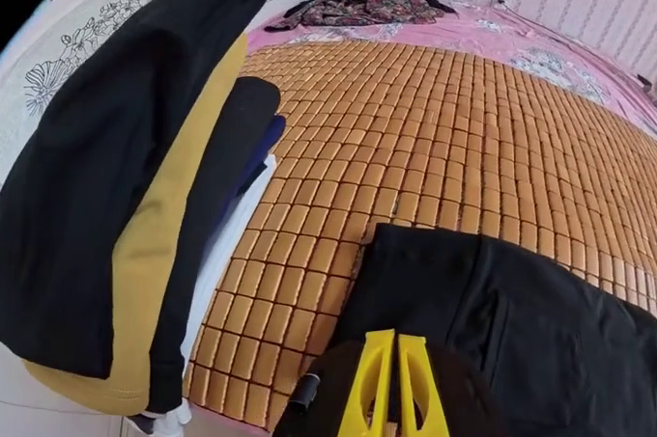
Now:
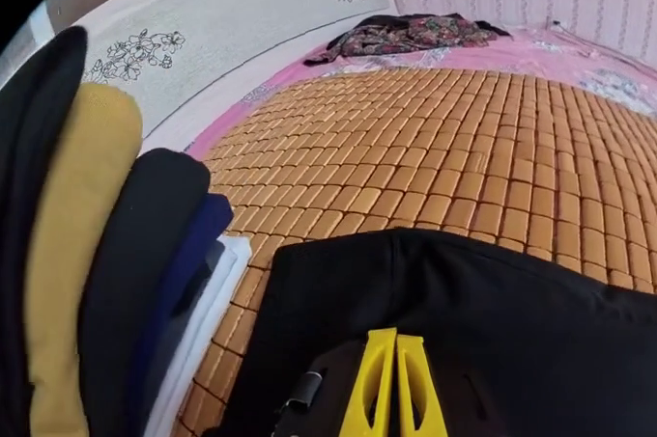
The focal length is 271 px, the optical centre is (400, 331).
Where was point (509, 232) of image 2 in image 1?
[453, 158]
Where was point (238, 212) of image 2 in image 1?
hidden
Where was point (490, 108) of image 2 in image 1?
[438, 80]
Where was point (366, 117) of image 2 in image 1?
[342, 80]
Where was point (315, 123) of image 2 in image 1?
[297, 82]
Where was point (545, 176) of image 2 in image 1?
[475, 128]
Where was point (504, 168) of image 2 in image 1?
[448, 122]
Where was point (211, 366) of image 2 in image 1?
[247, 243]
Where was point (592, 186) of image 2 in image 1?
[507, 136]
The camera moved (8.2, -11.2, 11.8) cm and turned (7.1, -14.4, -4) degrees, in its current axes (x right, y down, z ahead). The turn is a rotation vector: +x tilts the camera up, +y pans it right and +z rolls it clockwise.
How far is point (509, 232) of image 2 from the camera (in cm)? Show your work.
In image 1: (453, 158)
Lens distortion: too large to triangulate
Estimated depth ≈ 22.7 cm
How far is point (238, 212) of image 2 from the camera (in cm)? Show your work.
In image 1: hidden, so can't triangulate
Estimated depth ≈ 30.9 cm
